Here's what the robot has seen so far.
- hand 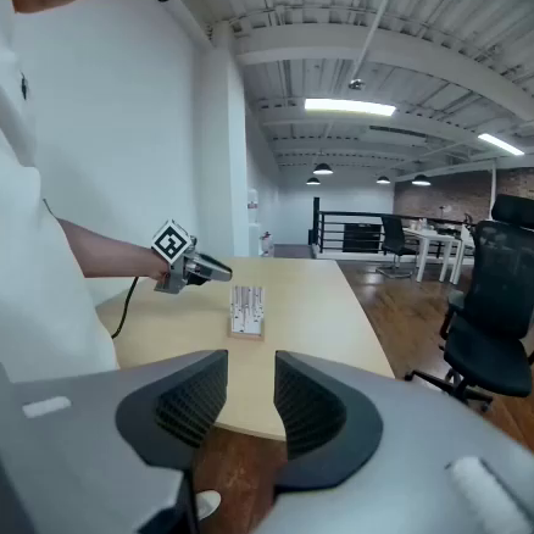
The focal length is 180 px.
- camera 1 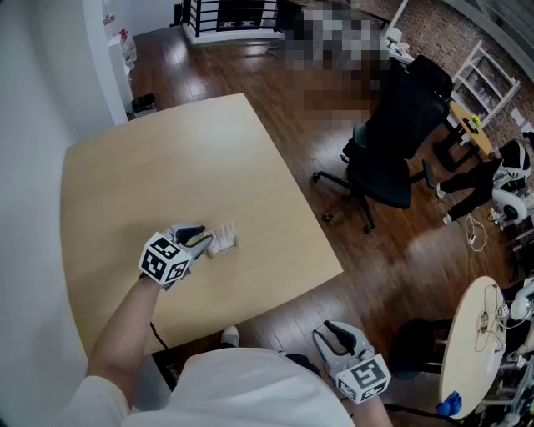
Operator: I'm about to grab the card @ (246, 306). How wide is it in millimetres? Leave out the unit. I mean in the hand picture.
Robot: 88
